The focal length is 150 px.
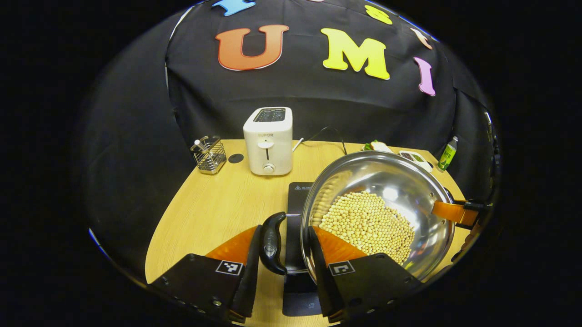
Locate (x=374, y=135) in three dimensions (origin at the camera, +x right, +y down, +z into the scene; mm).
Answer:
(439, -176, 642)

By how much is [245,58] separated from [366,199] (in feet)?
2.21

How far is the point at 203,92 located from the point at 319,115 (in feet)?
1.75

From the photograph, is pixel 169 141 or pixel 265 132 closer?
pixel 265 132

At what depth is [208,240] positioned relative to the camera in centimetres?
23.3

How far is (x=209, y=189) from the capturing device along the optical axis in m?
0.36

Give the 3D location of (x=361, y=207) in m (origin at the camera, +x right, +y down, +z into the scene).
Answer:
(0.123, 0.081, 0.217)

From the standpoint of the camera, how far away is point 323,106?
22.13 inches

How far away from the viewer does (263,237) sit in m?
0.12

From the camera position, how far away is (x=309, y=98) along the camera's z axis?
543 mm

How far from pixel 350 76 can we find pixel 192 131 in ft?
2.63

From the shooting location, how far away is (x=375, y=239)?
0.552 feet

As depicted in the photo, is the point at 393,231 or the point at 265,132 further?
the point at 265,132

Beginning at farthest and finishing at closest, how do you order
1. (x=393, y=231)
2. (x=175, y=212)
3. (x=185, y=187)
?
(x=185, y=187)
(x=175, y=212)
(x=393, y=231)

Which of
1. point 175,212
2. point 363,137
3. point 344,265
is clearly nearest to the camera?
point 344,265

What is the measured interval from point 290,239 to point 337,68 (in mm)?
681

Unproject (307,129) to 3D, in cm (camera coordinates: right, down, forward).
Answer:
(8.1, -18.6, 62.9)

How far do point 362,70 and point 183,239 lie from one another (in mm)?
905

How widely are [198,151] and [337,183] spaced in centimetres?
37.3

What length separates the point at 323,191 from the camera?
0.656 ft

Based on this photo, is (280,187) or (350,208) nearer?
(350,208)

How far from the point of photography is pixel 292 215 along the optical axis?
0.25 meters

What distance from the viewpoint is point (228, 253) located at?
3.27 inches
